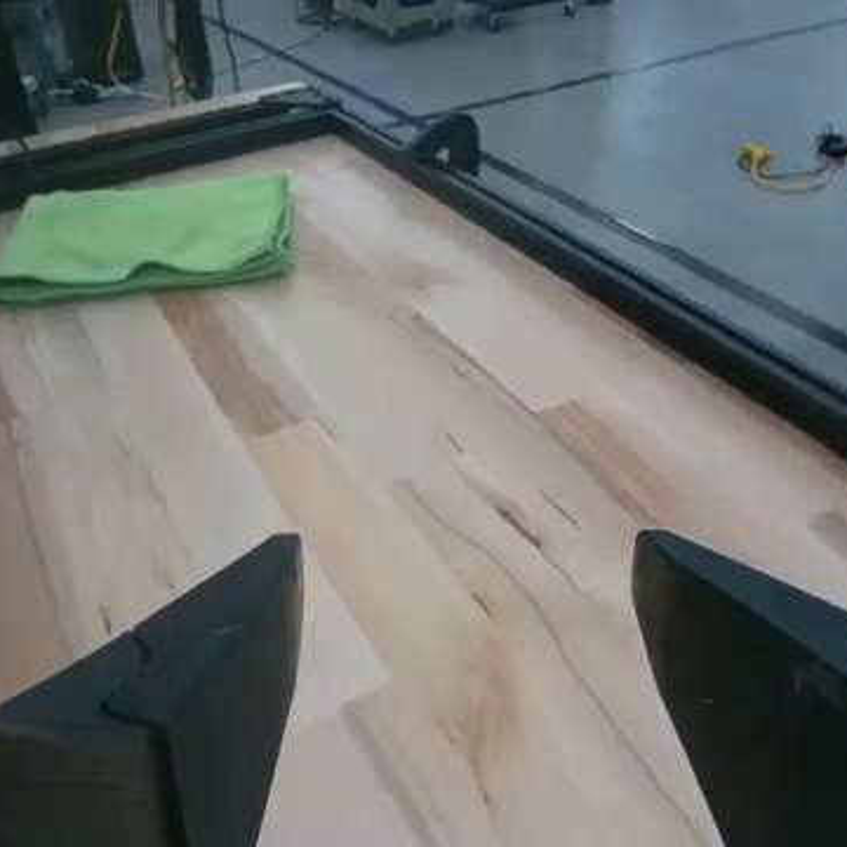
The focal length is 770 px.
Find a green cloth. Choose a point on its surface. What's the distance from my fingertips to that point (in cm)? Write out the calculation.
Where the fingertips would meet: pixel (469, 557), depth ≈ 10.9 cm
Green cloth: pixel (196, 234), depth ≈ 52.4 cm
Forward = object depth − fingertip depth = 52.4 − 10.9 = 41.5 cm
Right of the fingertips ≈ -14.7 cm
Down from the fingertips ≈ -15.1 cm
Distance = √(forward² + right² + down²) = √(41.5² + (-14.7)² + (-15.1)²) = 46.5 cm
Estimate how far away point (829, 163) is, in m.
2.74
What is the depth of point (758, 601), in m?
0.08
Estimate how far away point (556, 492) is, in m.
0.33
